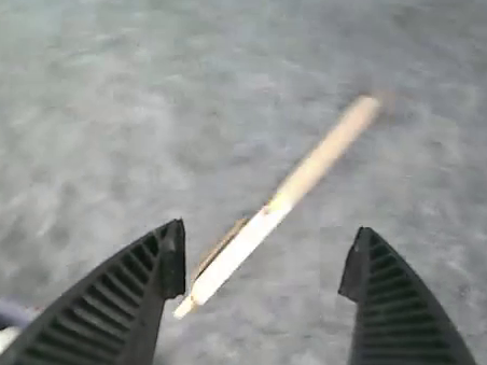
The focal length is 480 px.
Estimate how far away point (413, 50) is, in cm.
22.5
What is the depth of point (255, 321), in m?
0.238
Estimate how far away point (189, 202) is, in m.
0.243
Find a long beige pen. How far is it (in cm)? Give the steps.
Location: (288, 191)
Endpoints: (173, 314), (376, 97)
Apparent size = sqrt((376 - 173)^2 + (314 - 97)^2) = 297 px
True size: about 14.6 cm
Distance = focal length * true size / apparent size = 480 * 14.6 / 297 = 23.6 cm
